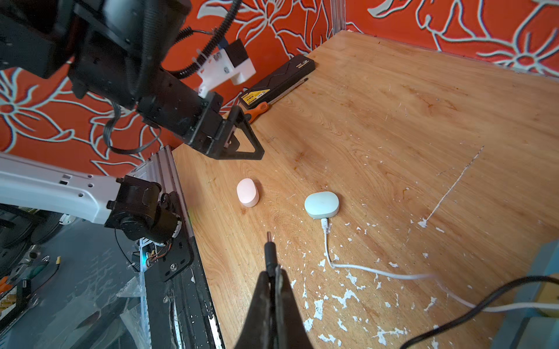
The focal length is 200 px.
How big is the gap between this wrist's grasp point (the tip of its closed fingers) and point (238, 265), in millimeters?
289

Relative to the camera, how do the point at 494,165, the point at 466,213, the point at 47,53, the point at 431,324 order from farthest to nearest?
the point at 494,165 → the point at 466,213 → the point at 431,324 → the point at 47,53

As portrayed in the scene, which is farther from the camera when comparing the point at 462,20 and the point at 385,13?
the point at 385,13

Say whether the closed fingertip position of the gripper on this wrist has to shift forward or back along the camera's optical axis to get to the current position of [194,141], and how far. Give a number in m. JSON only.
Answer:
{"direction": "forward", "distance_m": 0.135}

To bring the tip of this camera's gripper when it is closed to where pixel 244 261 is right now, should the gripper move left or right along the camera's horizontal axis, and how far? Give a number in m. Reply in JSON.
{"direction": "left", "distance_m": 0.054}

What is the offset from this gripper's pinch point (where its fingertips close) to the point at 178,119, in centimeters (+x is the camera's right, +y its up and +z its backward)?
(-10.9, 10.5, -12.8)

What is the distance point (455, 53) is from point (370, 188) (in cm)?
42.9

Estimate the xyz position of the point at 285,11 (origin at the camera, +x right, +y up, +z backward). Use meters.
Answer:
(0.039, 0.473, -0.624)

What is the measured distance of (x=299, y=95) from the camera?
57.6 cm

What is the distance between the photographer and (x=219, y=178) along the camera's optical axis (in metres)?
0.492

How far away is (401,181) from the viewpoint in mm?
346

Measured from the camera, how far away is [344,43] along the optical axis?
65.7 centimetres

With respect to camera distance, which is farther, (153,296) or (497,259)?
(153,296)

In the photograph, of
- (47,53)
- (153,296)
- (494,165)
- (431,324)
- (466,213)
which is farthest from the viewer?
(153,296)

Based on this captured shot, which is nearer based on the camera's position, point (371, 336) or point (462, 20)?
point (371, 336)

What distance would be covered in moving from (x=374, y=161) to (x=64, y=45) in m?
0.440

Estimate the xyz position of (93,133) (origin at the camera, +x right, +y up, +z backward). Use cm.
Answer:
(-49.3, 9.4, -53.3)

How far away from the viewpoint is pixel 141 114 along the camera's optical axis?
21.3 centimetres

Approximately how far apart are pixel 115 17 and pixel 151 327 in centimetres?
42.5

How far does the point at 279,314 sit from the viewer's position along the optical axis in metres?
0.070

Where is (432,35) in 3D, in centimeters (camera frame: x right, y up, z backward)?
(41.5, 32.6, -50.7)

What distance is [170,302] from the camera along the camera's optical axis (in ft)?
1.165

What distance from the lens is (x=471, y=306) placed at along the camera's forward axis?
237mm

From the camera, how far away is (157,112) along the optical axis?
212 mm

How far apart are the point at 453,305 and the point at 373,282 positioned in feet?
0.290

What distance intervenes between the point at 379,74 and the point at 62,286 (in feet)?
3.019

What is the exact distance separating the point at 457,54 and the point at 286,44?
1.568ft
